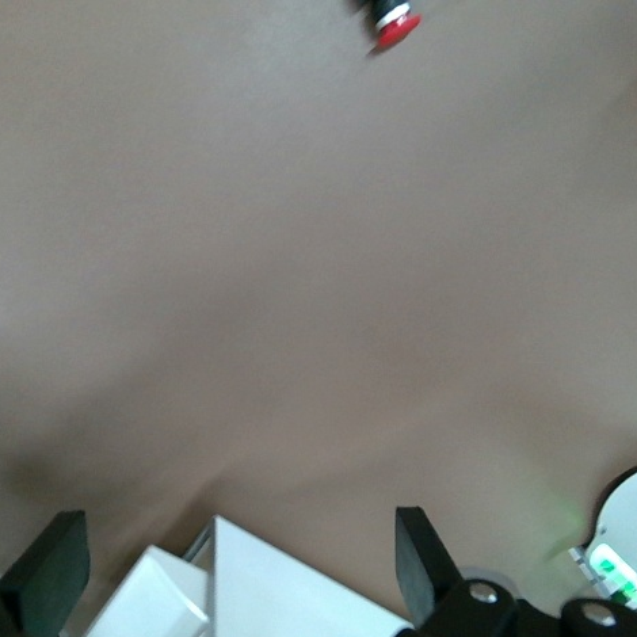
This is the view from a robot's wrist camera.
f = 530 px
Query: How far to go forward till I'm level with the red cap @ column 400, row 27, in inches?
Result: The red cap @ column 400, row 27: 11.4 in.
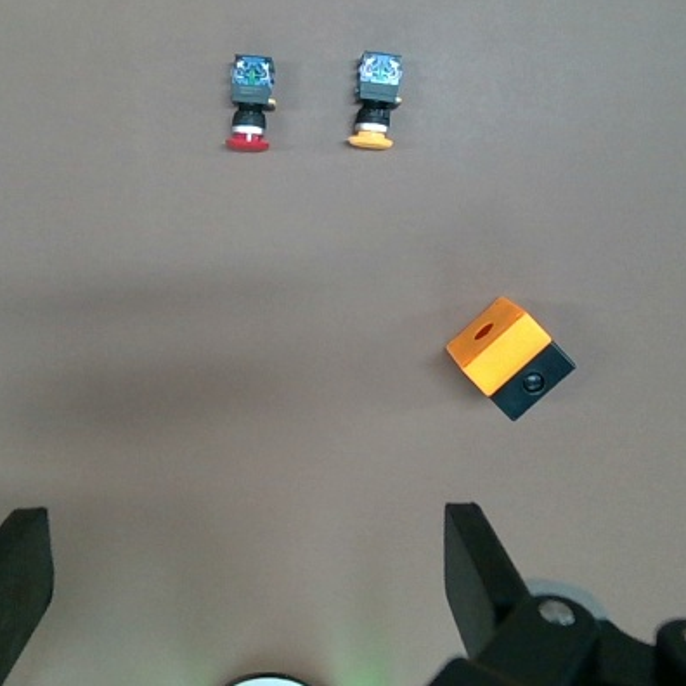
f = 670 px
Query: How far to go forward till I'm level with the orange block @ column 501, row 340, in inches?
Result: The orange block @ column 501, row 340: 15.3 in.
